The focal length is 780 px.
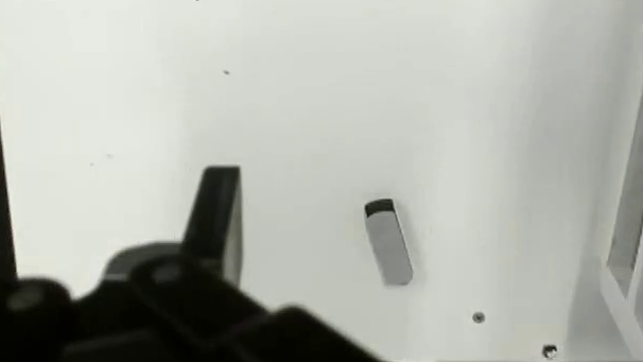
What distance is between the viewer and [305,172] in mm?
472

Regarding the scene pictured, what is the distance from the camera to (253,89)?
456 mm

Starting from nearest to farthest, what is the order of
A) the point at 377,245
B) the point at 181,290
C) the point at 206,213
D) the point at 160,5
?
the point at 181,290 → the point at 206,213 → the point at 160,5 → the point at 377,245

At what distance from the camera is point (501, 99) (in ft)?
1.453

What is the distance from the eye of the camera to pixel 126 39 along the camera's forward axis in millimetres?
453

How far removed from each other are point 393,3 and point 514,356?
236mm

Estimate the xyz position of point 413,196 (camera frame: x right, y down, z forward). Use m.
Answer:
(0.055, 0.009, 0.470)

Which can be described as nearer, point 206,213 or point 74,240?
point 206,213

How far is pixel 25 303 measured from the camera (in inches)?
4.11

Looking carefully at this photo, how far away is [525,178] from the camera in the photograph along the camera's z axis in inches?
18.04

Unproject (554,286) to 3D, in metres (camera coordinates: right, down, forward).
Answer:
(0.142, 0.064, 0.481)

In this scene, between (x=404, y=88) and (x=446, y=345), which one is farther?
(x=446, y=345)

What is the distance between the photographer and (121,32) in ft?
1.482

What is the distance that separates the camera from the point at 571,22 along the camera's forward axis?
42.3 cm

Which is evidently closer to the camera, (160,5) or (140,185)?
(160,5)

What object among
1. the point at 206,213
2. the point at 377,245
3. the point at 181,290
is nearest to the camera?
the point at 181,290

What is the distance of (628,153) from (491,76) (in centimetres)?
9.0

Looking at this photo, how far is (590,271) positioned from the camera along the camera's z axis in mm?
475

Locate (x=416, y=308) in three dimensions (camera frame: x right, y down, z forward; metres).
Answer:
(0.060, 0.080, 0.497)

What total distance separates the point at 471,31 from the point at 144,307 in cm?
35.5

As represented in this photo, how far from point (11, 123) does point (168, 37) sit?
0.386 feet

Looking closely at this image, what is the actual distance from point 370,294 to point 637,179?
173mm

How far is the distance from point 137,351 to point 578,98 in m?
0.374
